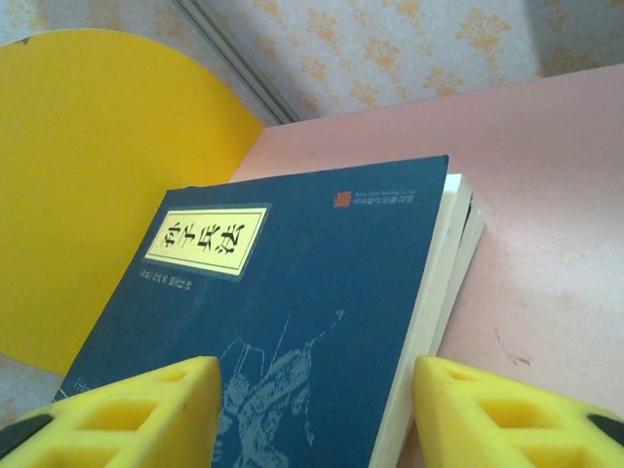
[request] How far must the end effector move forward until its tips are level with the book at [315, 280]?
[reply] 3.5 centimetres
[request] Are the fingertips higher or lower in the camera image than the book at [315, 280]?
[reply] lower
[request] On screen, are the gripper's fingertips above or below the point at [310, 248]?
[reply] below
